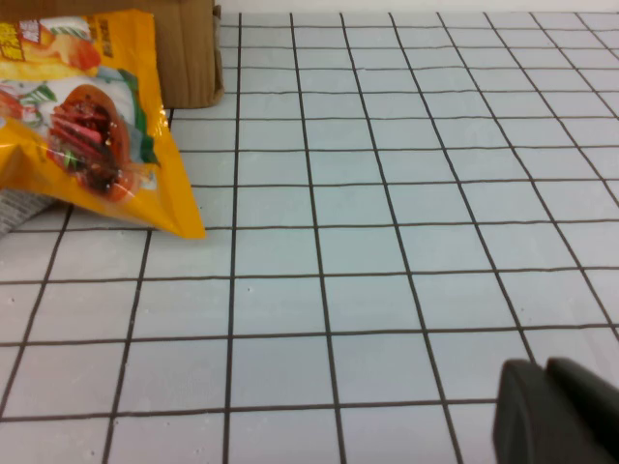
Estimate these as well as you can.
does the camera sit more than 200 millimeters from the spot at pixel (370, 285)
Yes.
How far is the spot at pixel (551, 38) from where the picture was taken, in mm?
Maybe 549 millimeters.
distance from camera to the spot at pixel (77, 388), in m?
0.262 meters.
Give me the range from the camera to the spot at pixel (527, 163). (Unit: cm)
The camera is 40.2 centimeters from the spot at pixel (527, 163).
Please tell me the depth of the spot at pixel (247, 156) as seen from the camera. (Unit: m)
The camera is 0.394 meters from the spot at pixel (247, 156).
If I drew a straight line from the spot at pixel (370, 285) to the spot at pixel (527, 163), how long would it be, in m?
It comes to 0.164 meters.
